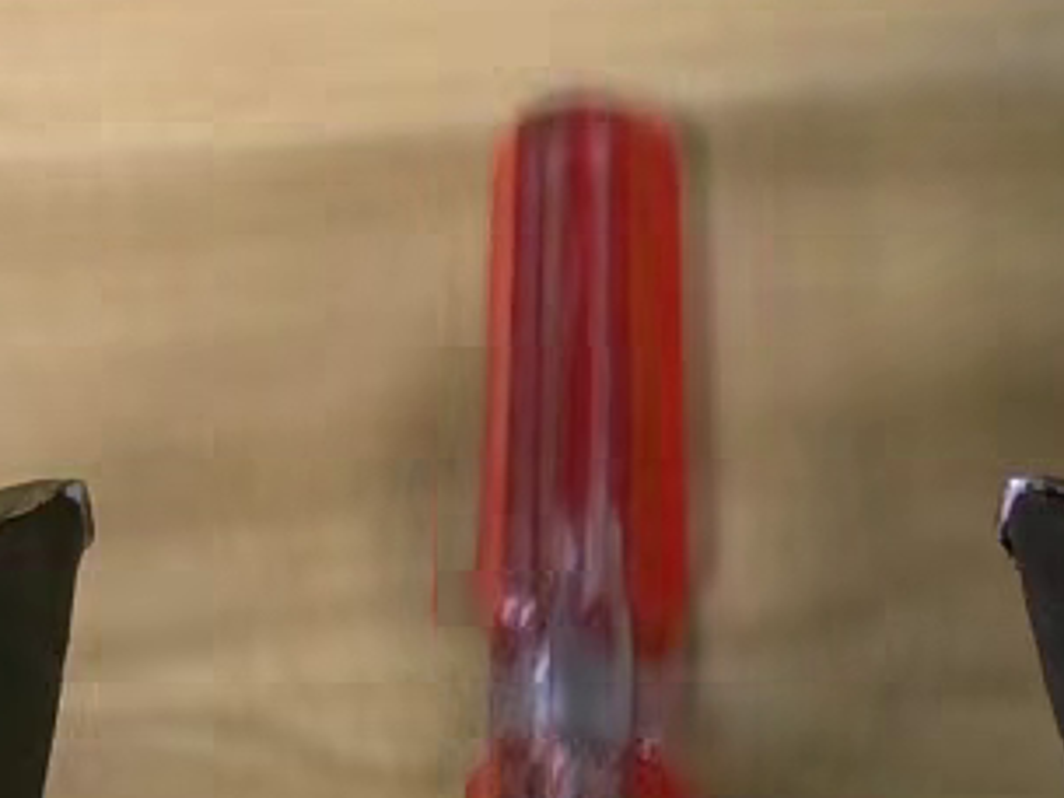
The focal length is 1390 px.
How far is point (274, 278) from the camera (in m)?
0.178
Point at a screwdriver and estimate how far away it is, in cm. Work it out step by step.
Position in the image: (582, 526)
Edges: (491, 651), (680, 651)
Apparent size = 680 - 491 = 189 px
Real size ≈ 2.0 cm
Depth = focal length × real size / apparent size = 1390 × 2.0 / 189 = 14.7 cm
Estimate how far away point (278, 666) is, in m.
0.157
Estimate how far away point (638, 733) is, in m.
0.139
